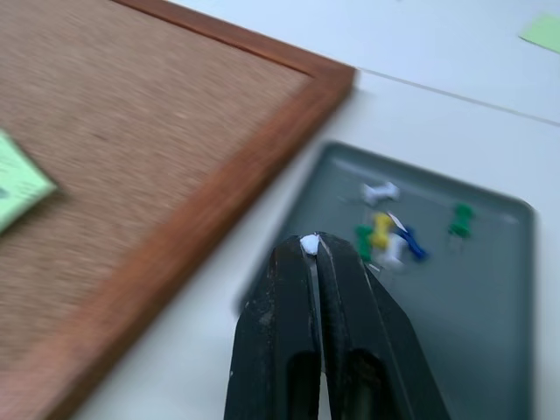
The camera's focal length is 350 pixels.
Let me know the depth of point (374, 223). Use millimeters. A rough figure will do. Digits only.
156
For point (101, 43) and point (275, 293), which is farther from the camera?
point (101, 43)
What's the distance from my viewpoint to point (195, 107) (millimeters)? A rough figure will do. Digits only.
171
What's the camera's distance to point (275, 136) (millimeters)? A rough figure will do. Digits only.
162
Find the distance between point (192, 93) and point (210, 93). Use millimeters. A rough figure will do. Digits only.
9
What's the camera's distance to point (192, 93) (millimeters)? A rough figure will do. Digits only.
178
